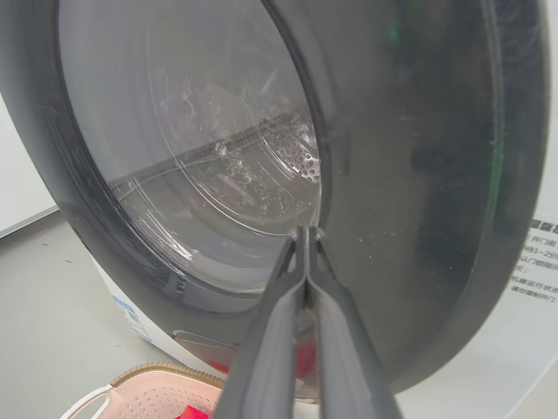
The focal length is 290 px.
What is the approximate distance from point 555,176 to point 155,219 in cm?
32.0

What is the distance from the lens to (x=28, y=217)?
888mm

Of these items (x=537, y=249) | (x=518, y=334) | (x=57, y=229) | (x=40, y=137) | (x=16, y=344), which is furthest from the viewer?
(x=57, y=229)

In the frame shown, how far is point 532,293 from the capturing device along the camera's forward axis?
0.117 metres

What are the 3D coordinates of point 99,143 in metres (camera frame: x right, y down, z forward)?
(-0.178, -0.065, 0.289)

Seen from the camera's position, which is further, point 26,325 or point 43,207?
point 43,207

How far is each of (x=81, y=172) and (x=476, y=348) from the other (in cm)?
36.0

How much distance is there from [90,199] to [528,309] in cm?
36.4

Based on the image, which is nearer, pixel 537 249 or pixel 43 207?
pixel 537 249

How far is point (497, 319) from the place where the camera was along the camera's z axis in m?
0.131

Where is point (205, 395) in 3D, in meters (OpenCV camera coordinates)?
(-0.093, 0.237, 0.367)

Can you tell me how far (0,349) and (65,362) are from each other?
0.482 feet

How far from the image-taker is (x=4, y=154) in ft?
2.553

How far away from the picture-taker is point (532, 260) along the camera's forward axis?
11.1 centimetres

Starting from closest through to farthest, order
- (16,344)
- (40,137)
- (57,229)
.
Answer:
1. (40,137)
2. (16,344)
3. (57,229)

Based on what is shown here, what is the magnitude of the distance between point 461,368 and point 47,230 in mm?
1082

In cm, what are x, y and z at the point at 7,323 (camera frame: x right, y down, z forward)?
(-57.0, 24.1, 60.4)

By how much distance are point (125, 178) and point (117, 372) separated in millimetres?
414

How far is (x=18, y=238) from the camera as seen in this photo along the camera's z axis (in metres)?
0.846

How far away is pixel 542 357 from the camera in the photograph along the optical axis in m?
0.127

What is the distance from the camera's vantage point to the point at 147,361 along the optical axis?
1.776 ft

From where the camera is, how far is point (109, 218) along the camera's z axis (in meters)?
0.311
